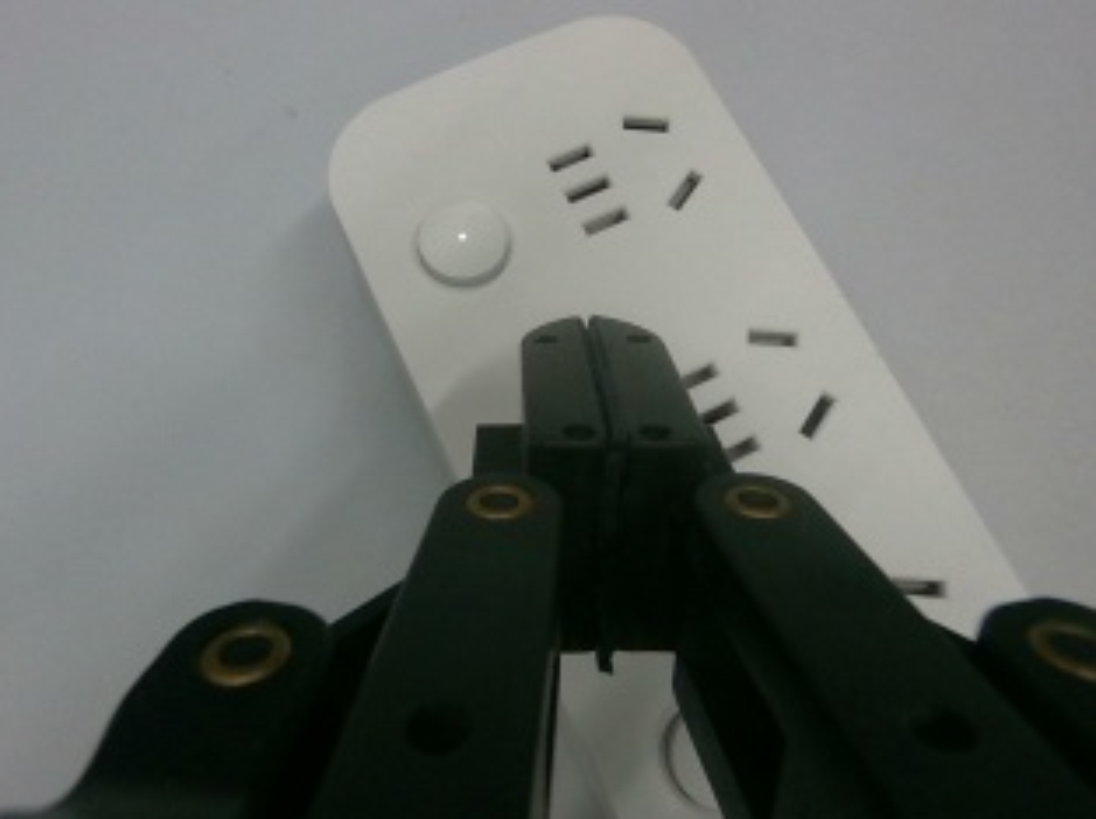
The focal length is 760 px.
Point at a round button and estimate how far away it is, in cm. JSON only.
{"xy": [463, 232], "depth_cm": 12.0}
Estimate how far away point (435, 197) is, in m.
0.124
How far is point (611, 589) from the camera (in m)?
0.081
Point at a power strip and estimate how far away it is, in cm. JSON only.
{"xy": [555, 190], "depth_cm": 12.4}
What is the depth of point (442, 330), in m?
0.118
